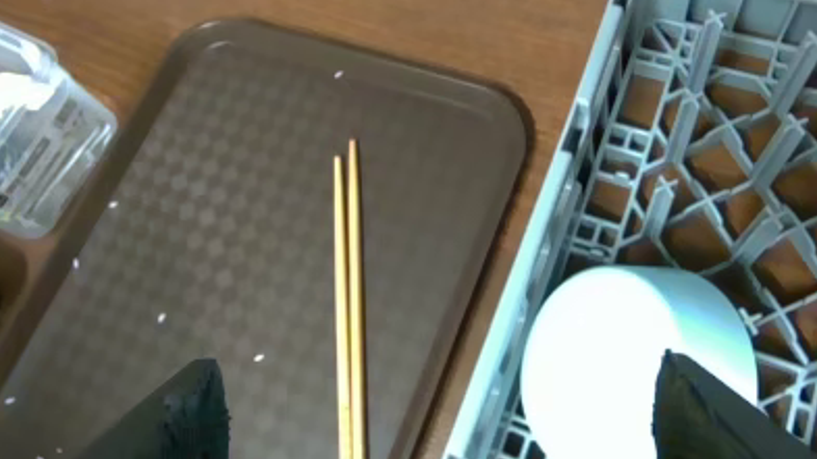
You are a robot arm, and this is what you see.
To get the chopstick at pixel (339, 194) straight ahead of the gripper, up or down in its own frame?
Down

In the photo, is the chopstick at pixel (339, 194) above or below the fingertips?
Above

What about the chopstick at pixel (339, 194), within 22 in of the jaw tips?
Yes

